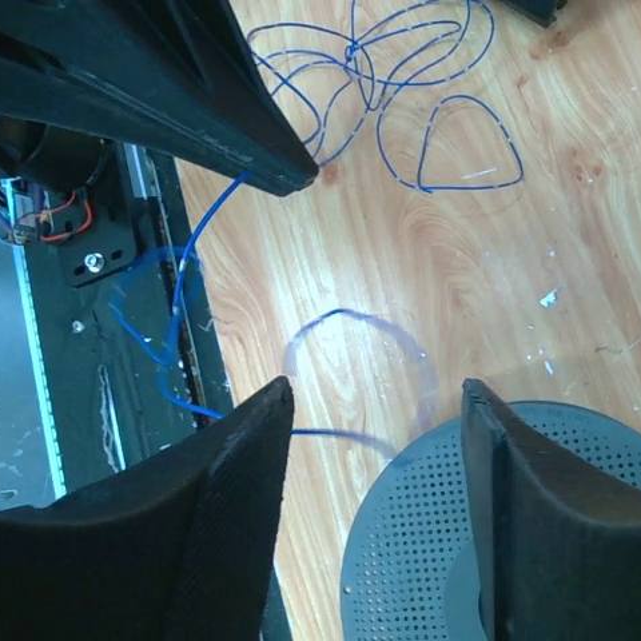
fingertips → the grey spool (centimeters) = 18
